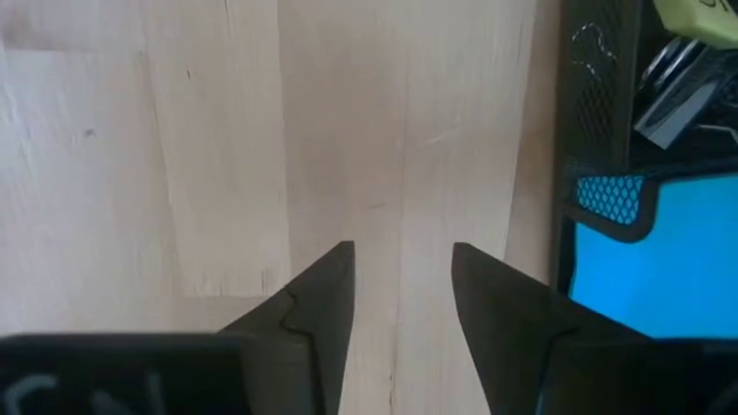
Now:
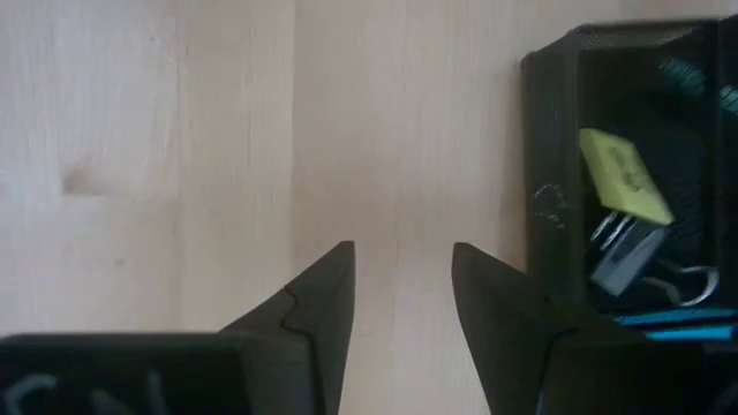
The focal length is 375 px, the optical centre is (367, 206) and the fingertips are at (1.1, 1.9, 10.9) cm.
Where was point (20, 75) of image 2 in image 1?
out of view
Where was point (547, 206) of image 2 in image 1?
[585, 54]
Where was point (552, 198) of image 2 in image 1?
[593, 45]
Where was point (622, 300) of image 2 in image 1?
[670, 150]
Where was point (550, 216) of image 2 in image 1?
[588, 65]
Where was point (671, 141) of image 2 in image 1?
out of view
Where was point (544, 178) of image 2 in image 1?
[584, 17]
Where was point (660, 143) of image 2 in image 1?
out of view
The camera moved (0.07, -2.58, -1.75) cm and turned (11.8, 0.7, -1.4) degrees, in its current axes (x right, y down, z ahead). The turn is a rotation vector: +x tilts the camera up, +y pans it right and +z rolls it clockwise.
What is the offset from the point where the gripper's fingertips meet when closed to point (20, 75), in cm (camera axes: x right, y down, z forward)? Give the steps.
In image 1: out of view, so can't triangulate
Depth by eye ≈ 14.6 cm
Right of the camera ≈ -13.7 cm
Down from the camera ≈ -5.2 cm
Offset = (right, down, depth) - fingertips = (-13.7, -5.2, 14.6) - (1.1, 1.9, 10.9) = (-14.8, -7.1, 3.7) cm
Between the fingers? no
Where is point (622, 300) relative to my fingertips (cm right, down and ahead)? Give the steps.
In image 1: (670, 150)
Lens distortion: small
Corrected for the turn = (670, 150) rotated by (-11.8, -0.7, 1.4) degrees = (661, 235)
Disparity in y = 235 - 300 = -65 px
Pixels from centre = 235 - 206 = 29 px
Depth = (focal length × move down - pixels from centre × move ahead) / disparity = (375 × (-2.58) - 29 × (-1.75)) / (-65) = (-967.5 - (-50.75)) / (-65) = -916.75 / (-65) = 14.1 cm
Right of the camera = (x - centre x) × depth / focal length = (622 - 367) × 14.1 / 375 = 9.6 cm
Down from the camera = (y - centre y) × depth / focal length = (300 - 206) × 14.1 / 375 = 3.5 cm
Offset = (right, down, depth) - fingertips = (9.6, 3.5, 14.1) - (1.1, 1.9, 10.9) = (8.5, 1.6, 3.2) cm
Between the fingers? no
